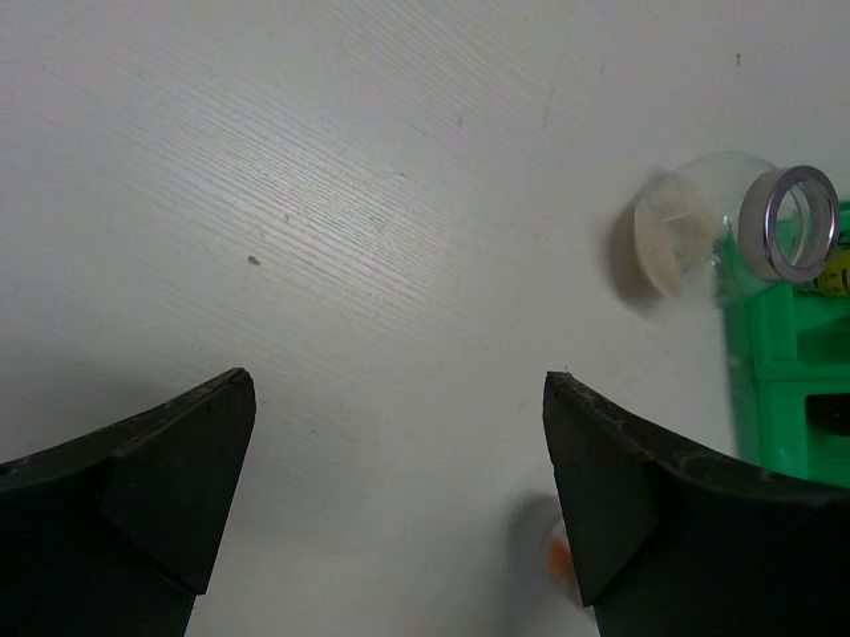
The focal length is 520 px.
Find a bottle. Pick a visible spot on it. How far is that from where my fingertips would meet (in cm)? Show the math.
Where the fingertips would meet: pixel (396, 382), depth ≈ 14.9 cm
Bottle: pixel (733, 224), depth ≈ 30.1 cm
Forward = object depth - fingertip depth = 30.1 - 14.9 = 15.2 cm
Right of the fingertips ≈ 19.1 cm
Down from the fingertips ≈ -7.4 cm
Distance = √(forward² + right² + down²) = √(15.2² + 19.1² + (-7.4)²) = 25.5 cm
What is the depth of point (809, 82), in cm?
44.3
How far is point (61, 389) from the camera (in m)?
0.254
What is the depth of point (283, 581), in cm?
30.5
